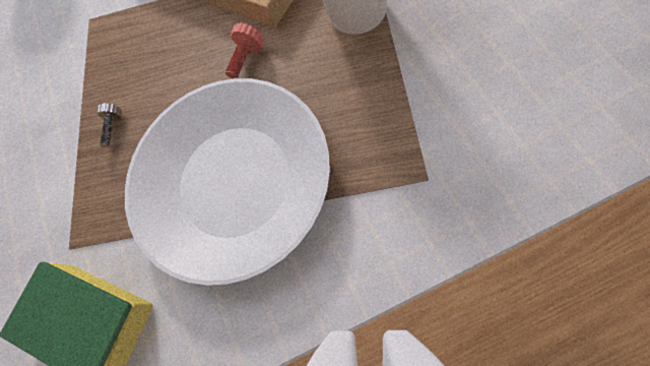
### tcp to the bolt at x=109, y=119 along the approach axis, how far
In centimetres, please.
Looks like 24.6 cm.

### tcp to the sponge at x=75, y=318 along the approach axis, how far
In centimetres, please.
Looks like 14.1 cm.

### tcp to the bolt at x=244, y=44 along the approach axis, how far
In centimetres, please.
Looks like 25.2 cm.

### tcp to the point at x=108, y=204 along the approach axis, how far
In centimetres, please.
Looks like 21.6 cm.

